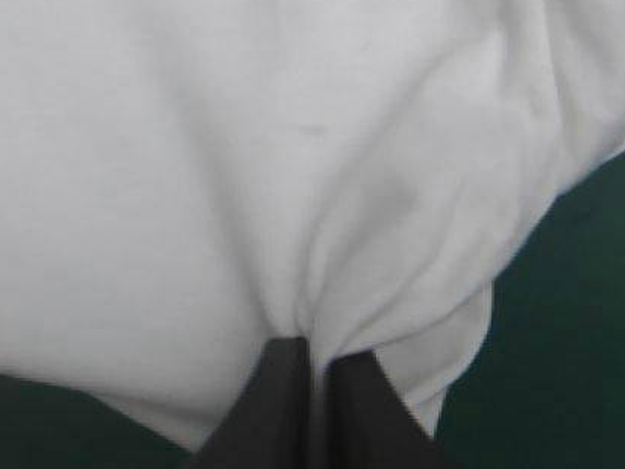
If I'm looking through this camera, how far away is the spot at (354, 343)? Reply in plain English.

The distance between the lens and the spot at (354, 343) is 117mm.

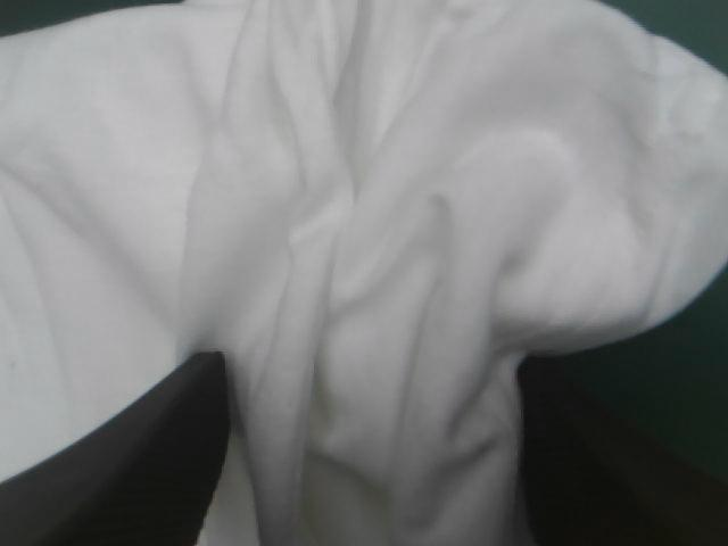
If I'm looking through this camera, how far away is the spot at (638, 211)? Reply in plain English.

The distance between the lens and the spot at (638, 211) is 99mm.

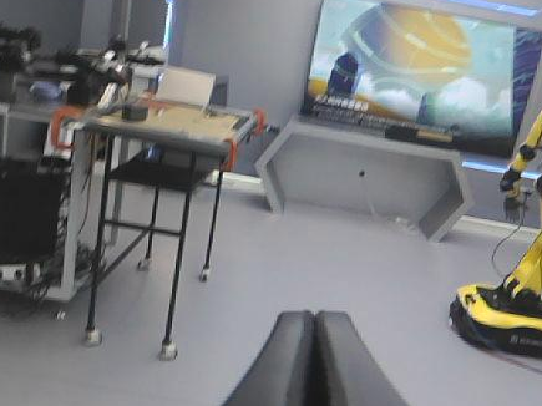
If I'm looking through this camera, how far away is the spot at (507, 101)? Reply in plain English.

The distance between the lens and the spot at (507, 101) is 2680mm.

